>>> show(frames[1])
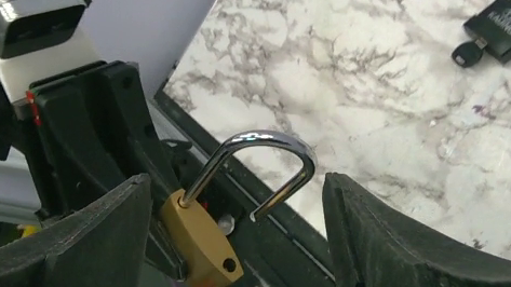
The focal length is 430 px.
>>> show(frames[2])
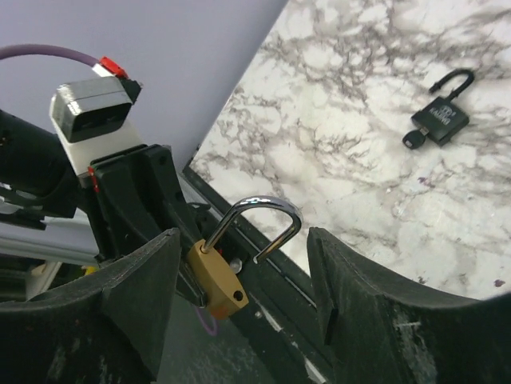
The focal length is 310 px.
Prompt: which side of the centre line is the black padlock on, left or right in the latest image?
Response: right

